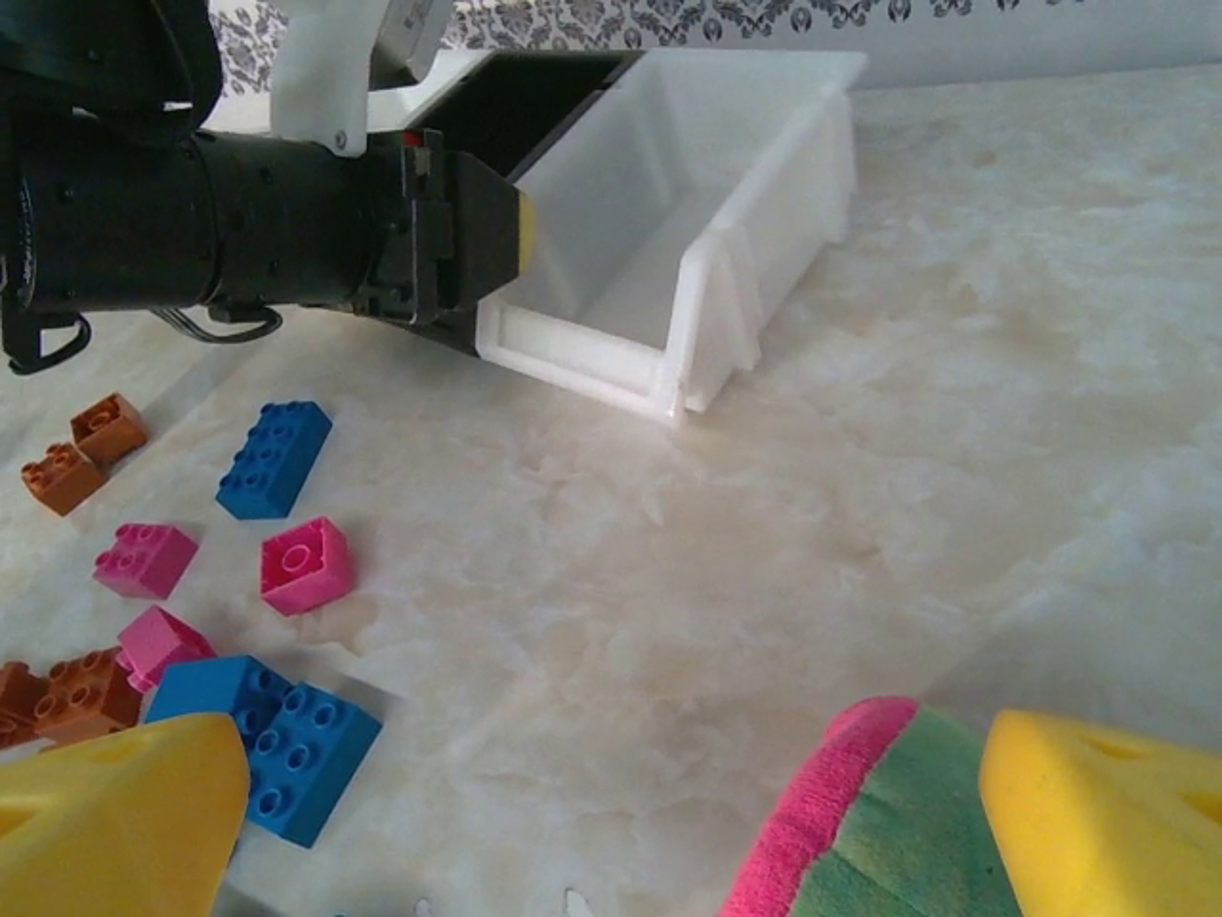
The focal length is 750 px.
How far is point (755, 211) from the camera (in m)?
0.30
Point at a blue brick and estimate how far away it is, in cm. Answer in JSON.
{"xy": [260, 488], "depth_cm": 36.5}
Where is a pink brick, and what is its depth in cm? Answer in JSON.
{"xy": [155, 640], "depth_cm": 30.4}
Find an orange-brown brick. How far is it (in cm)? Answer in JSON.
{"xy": [90, 702], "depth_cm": 30.7}
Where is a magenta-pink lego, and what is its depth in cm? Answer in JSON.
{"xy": [308, 562], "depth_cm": 32.3}
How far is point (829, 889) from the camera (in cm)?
14.9
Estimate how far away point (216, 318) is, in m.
0.28
